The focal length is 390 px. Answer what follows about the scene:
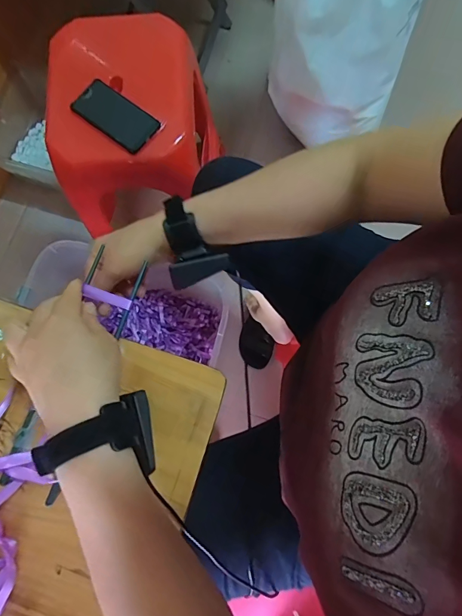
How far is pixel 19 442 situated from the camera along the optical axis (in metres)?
0.353

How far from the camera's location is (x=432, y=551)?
0.587ft

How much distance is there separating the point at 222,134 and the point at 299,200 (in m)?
1.345

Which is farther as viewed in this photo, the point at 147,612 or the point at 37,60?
the point at 37,60

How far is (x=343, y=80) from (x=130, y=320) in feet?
2.578

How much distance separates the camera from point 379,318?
0.808 feet

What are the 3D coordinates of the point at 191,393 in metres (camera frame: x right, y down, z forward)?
(-0.037, 0.081, 0.367)

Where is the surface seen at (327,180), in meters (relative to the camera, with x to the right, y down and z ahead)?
(0.090, -0.119, 0.360)

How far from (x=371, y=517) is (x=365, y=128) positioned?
106.1 centimetres

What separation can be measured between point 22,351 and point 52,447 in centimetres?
8.5

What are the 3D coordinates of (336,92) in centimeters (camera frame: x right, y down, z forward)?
(25.9, -52.8, 94.5)

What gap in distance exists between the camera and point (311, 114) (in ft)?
3.351

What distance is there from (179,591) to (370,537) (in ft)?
0.434

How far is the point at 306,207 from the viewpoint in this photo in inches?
15.03

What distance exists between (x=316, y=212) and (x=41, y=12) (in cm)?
114.6

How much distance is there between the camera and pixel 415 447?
7.95 inches

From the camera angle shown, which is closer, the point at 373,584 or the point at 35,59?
the point at 373,584

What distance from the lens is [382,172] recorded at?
0.344 meters

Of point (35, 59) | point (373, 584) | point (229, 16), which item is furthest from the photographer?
point (229, 16)

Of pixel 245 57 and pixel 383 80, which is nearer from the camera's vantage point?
pixel 383 80

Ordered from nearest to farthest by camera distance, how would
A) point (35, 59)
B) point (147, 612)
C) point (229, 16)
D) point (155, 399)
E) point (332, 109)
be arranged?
1. point (147, 612)
2. point (155, 399)
3. point (332, 109)
4. point (35, 59)
5. point (229, 16)

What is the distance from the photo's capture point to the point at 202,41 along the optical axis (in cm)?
139.5

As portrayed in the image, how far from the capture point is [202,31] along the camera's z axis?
53.58 inches
